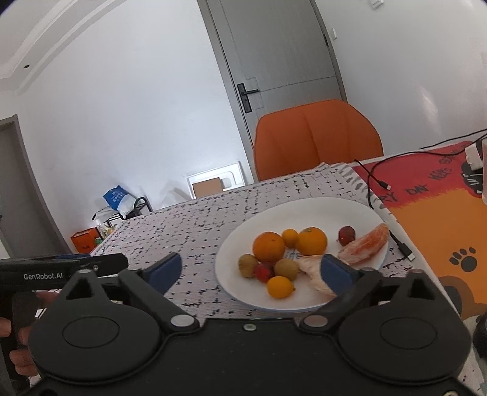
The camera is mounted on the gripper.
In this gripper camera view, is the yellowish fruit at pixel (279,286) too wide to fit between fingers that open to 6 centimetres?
nope
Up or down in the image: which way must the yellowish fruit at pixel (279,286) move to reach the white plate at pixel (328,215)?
up
